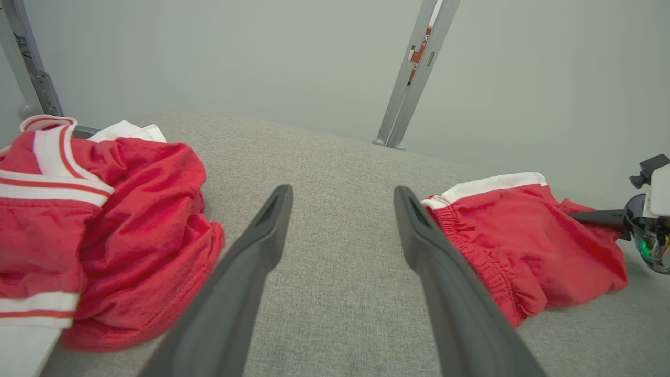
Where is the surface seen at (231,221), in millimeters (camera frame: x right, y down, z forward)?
(-95, 39, 235)

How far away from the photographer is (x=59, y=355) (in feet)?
0.451

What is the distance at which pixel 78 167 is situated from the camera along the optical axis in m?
0.171

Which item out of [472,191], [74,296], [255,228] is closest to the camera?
[255,228]

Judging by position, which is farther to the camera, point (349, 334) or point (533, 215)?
point (533, 215)

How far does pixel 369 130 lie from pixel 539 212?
541 millimetres

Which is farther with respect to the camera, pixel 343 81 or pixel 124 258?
pixel 343 81

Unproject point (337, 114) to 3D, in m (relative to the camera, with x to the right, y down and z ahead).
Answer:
(0.008, -0.186, 0.733)

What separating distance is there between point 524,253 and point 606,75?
769 mm

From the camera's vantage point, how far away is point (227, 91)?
2.333ft

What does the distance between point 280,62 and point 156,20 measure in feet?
1.046

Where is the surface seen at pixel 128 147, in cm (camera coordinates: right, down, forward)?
(-15.0, -2.3, 18.2)

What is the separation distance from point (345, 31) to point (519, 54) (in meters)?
0.432

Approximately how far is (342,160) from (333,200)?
0.305 feet

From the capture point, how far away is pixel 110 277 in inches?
5.85

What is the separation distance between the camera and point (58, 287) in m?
0.127

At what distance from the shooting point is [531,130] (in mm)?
722

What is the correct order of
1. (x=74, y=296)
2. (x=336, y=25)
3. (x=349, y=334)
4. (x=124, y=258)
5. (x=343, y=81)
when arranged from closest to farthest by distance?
(x=74, y=296) → (x=124, y=258) → (x=349, y=334) → (x=336, y=25) → (x=343, y=81)

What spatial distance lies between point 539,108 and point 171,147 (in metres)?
0.860

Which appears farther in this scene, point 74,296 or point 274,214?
point 74,296

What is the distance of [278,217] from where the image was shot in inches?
3.35

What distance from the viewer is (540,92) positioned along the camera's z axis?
662 millimetres

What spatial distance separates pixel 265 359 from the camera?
6.28 inches
